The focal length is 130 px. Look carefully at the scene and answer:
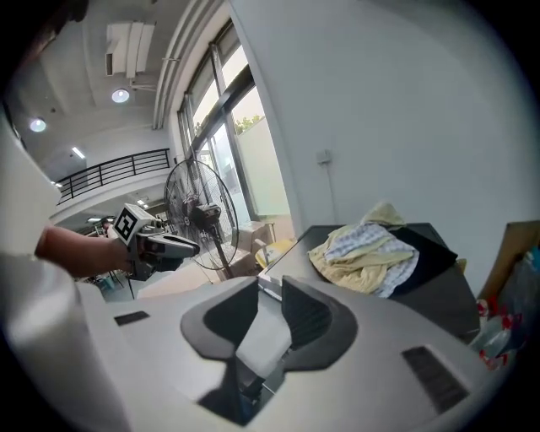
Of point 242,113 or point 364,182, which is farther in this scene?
point 242,113

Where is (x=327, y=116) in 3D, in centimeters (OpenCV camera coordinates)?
(37.5, -64.3, 66.0)

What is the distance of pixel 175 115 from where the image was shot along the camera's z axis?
3123 millimetres

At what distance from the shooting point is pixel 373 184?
631mm

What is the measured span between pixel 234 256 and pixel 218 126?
7.481 ft

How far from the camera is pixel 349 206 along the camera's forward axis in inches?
30.49

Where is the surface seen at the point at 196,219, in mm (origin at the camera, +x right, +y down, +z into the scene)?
(-509, 31, 813)

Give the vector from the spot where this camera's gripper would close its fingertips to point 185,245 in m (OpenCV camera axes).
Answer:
(-0.168, 0.010, 0.126)

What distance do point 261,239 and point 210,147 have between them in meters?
2.168

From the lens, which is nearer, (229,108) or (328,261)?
(328,261)

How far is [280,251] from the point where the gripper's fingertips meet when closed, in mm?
1037

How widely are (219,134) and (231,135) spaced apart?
1.684 feet

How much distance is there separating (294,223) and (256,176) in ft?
3.293

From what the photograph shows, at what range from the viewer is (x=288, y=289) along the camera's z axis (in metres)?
0.095

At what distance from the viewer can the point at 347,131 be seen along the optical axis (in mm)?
625

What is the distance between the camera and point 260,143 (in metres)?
1.530

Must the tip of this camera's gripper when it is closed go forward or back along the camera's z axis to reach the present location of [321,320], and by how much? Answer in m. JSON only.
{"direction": "back", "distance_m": 0.042}

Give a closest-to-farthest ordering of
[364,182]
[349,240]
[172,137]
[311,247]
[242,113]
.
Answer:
[349,240]
[311,247]
[364,182]
[242,113]
[172,137]

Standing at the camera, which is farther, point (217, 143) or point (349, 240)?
point (217, 143)

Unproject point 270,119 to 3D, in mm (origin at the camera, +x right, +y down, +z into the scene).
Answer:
(6, -805, 923)

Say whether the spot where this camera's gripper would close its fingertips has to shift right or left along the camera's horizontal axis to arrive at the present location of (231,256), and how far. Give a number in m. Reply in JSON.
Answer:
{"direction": "left", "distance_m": 0.438}

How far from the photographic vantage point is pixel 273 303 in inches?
12.07

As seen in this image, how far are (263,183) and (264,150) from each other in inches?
17.30

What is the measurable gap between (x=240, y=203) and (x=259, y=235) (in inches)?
38.10

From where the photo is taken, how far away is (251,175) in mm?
1858

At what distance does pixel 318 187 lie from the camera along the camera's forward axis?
2.914ft

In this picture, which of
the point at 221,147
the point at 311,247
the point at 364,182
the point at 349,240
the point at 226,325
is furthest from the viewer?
the point at 221,147
